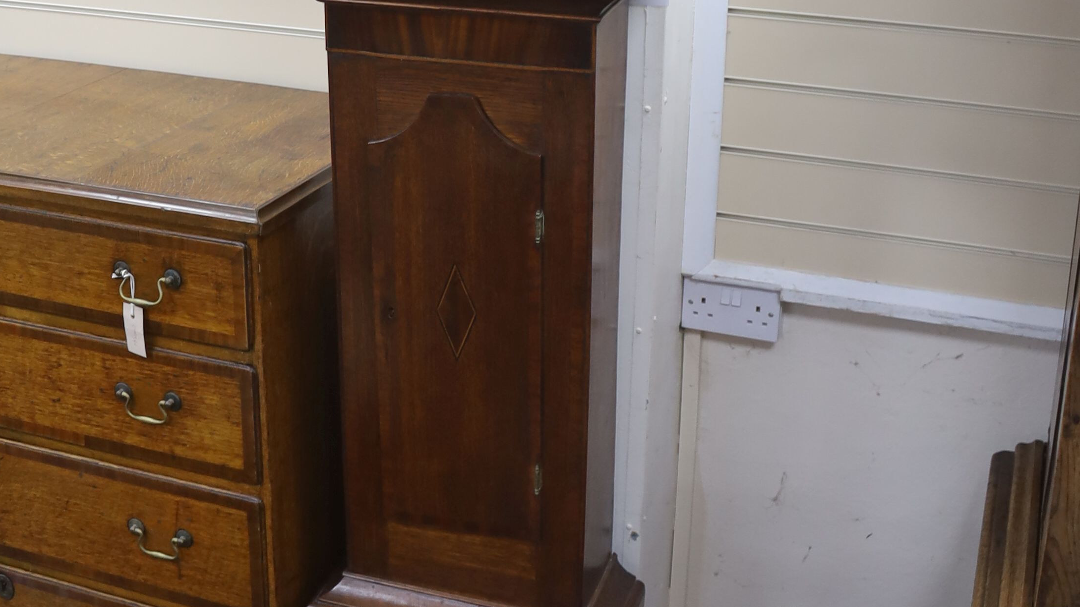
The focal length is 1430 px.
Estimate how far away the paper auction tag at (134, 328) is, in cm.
201.0
